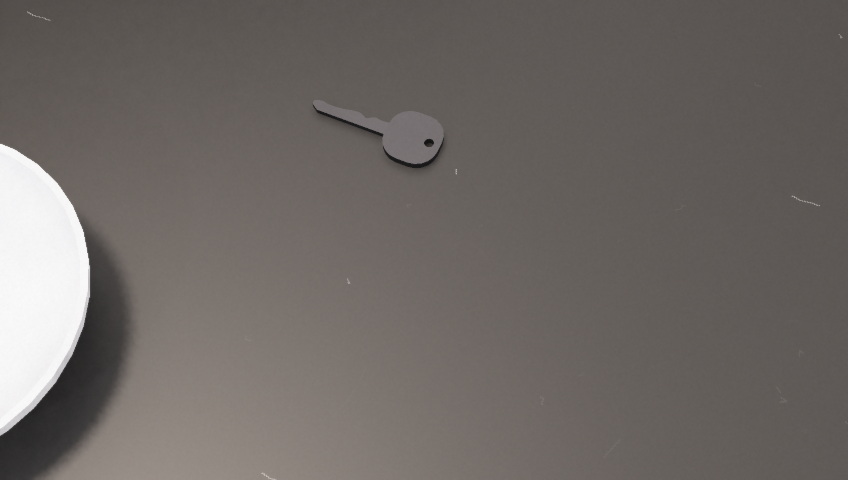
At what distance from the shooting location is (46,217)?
0.520 m

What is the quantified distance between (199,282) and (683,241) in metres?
0.191

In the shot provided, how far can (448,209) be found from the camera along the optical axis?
0.542m

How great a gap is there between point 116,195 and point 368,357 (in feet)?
0.410

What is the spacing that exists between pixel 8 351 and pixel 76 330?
4.9 centimetres

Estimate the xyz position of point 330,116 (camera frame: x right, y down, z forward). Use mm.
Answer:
(-39, -51, 561)

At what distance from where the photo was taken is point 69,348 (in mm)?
478

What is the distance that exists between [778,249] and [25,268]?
11.57 inches

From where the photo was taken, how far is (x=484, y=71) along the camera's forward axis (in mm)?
571

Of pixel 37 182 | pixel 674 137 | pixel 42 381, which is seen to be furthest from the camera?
pixel 674 137

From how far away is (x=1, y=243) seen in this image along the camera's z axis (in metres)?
0.532

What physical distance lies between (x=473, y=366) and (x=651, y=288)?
0.251ft

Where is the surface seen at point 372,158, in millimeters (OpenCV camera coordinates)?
(-21, -33, 553)

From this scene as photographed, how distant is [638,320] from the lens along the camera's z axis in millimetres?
520

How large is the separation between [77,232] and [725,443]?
0.250 m

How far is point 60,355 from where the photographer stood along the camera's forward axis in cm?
47.7

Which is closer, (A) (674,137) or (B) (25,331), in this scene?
(B) (25,331)

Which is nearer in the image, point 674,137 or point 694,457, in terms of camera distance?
point 694,457

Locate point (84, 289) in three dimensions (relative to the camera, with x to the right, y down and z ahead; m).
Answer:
(-0.122, 0.018, 0.488)

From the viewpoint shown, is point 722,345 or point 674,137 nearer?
point 722,345

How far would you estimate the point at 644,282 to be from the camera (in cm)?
52.7

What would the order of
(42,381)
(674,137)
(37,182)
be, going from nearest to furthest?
(42,381) < (37,182) < (674,137)

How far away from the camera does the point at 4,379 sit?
0.509 m
